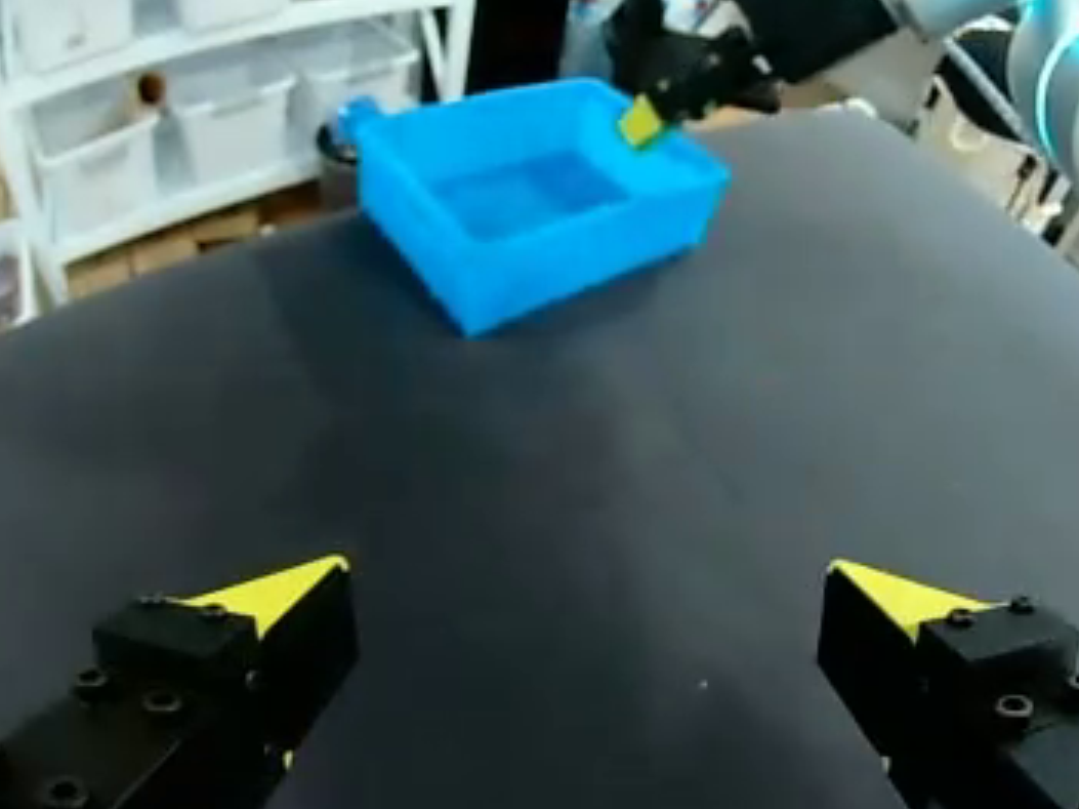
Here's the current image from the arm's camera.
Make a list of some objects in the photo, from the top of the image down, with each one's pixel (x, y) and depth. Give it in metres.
1. clear plastic storage box: [367, 59], 1.525 m
2. clear plastic storage box: [232, 118], 1.257 m
3. clear plastic storage box: [93, 152], 1.052 m
4. white metal shelf: [182, 195], 1.284 m
5. blue plastic bin: [508, 204], 0.504 m
6. brown cardboard box: [241, 223], 1.444 m
7. brown cardboard box: [164, 250], 1.329 m
8. brown cardboard box: [109, 269], 1.256 m

